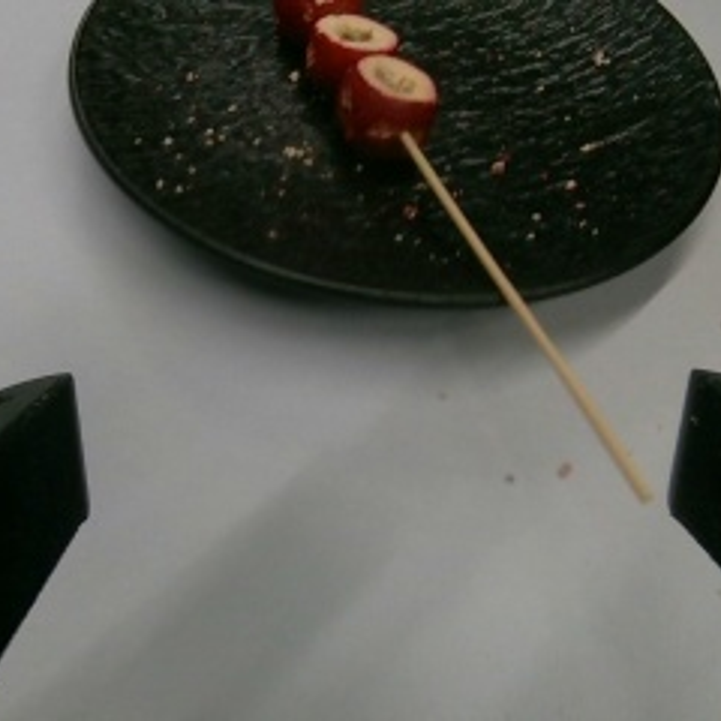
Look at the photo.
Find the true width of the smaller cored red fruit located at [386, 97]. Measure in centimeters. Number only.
2.9

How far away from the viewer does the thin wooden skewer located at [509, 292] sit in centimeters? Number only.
15.9

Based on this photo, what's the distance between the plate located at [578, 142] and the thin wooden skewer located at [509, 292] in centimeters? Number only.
8.2

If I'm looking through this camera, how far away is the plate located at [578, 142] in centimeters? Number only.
20.8

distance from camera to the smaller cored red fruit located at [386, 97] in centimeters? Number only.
18.5

